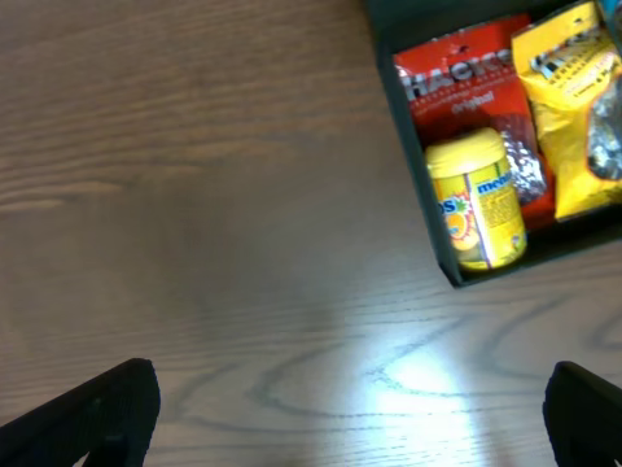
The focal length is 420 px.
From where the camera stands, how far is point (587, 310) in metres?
0.34

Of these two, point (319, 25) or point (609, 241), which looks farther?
point (319, 25)

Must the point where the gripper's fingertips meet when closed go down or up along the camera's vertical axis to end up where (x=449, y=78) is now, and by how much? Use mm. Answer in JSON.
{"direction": "up", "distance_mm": 150}

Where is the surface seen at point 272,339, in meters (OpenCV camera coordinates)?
(-0.034, 0.097, 0.391)

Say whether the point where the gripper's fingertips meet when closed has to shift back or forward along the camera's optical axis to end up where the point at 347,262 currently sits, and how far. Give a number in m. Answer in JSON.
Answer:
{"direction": "forward", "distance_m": 0.276}

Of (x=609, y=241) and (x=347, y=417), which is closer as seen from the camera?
(x=609, y=241)

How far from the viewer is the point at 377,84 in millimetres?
349

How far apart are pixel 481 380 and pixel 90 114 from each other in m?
0.42

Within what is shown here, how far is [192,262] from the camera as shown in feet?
1.29

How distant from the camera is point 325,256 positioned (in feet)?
1.23

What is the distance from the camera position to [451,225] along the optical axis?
28.5 centimetres

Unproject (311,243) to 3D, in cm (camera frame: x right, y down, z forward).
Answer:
(0.1, 0.9, 37.4)

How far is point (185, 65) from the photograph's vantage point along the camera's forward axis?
37.4cm

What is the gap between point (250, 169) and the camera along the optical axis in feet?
1.23

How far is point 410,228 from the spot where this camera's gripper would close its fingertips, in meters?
0.28

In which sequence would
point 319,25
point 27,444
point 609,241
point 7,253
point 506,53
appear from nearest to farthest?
1. point 27,444
2. point 609,241
3. point 506,53
4. point 319,25
5. point 7,253

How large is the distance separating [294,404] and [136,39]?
1.165 feet

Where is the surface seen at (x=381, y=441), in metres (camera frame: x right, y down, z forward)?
(0.066, 0.193, 0.386)

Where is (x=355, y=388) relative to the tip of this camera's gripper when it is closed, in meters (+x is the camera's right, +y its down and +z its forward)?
(0.034, 0.108, 0.289)

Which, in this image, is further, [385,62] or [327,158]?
[327,158]

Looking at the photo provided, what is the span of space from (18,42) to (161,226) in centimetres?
20.6

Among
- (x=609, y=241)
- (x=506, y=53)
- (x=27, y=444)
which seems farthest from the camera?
(x=506, y=53)

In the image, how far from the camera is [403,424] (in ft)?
1.25

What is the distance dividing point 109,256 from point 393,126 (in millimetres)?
284

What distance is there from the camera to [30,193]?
412mm

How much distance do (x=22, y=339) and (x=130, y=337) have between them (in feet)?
0.36

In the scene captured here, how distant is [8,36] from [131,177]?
164 mm
